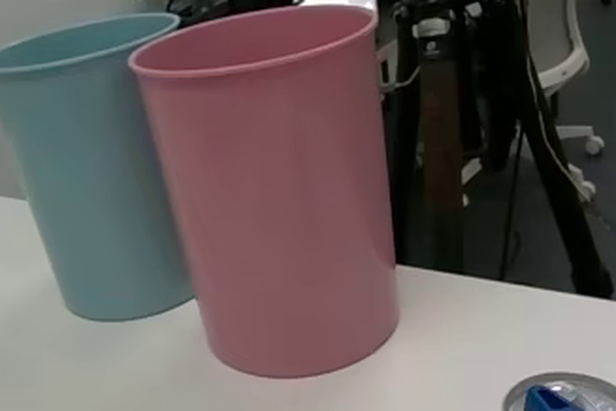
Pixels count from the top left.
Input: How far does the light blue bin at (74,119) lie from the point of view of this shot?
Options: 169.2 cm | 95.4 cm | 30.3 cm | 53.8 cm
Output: 53.8 cm
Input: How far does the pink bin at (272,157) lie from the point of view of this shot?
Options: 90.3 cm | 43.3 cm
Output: 43.3 cm
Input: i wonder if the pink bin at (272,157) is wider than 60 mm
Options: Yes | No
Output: Yes
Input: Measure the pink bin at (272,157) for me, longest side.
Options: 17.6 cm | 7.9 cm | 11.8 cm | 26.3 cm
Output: 26.3 cm
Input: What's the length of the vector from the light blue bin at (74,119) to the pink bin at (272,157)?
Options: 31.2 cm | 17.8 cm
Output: 17.8 cm
